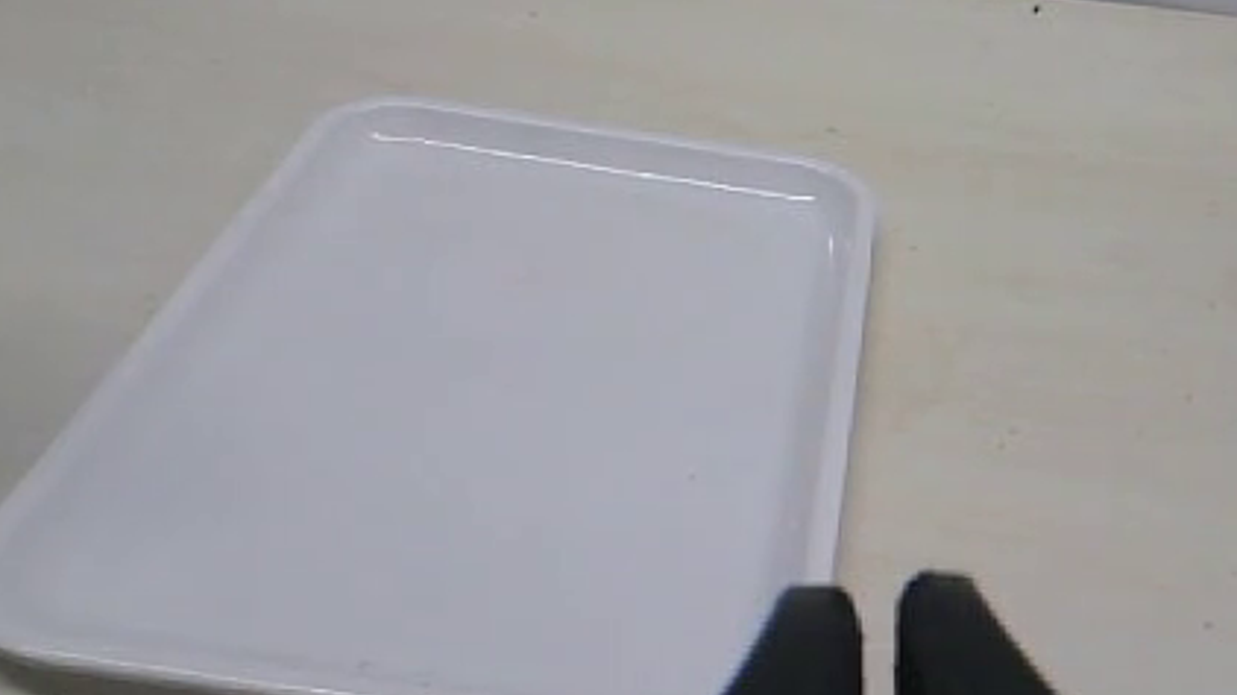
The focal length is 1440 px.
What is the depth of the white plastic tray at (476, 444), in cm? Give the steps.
Physical size ≈ 19.8 cm
Opposite edges: (119, 368), (842, 472)
Size in the image = √((842 - 119)² + (472 - 368)²) = 730 px
Depth = focal length · physical size / size in the image = 1440 · 19.8 / 730 = 39.1 cm
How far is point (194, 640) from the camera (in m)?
0.33
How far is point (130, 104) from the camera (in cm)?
52.4
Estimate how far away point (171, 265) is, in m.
0.45
